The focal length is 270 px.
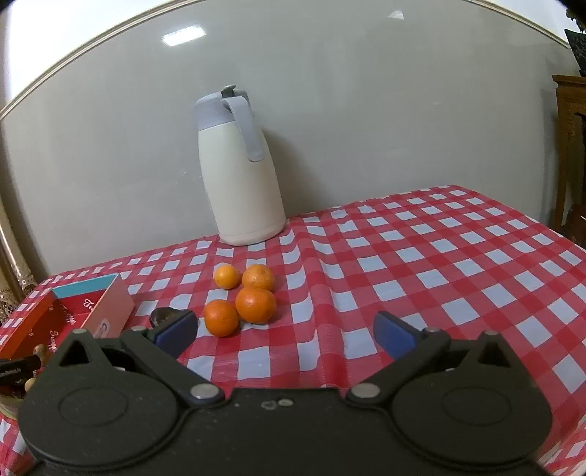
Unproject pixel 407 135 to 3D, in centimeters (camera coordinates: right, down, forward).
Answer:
(27.3, -25.6, 53.6)

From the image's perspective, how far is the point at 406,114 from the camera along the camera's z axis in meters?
0.516

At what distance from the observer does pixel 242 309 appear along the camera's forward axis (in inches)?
10.63

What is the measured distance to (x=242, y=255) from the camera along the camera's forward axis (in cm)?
44.0

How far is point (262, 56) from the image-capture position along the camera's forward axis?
0.453 m

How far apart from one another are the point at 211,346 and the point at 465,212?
458 millimetres

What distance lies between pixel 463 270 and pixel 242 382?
0.895ft

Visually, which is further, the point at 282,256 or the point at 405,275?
the point at 282,256

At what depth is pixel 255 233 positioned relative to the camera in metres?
0.462

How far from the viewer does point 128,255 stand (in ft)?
1.986

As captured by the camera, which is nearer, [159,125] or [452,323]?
[452,323]

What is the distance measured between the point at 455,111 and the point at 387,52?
0.223 meters

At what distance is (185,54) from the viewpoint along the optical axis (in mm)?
435

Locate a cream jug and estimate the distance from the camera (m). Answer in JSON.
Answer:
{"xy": [239, 172], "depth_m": 0.418}

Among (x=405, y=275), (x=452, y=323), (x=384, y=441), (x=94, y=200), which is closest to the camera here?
(x=384, y=441)

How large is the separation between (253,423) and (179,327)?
2.91 inches

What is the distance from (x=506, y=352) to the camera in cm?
6.2

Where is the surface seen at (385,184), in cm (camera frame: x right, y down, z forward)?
(22.4, -14.6, 57.9)
